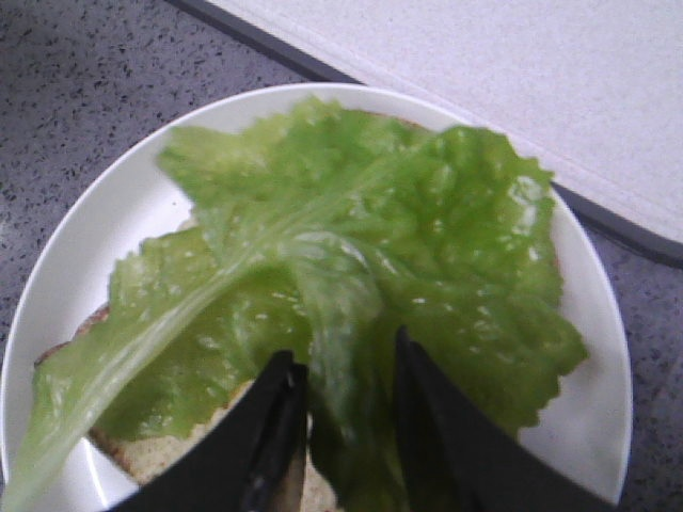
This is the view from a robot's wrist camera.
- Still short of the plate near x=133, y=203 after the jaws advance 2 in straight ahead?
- yep
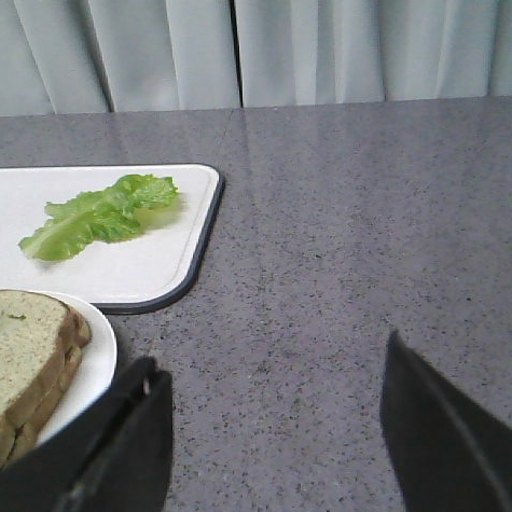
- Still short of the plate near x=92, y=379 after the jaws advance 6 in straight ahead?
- yep
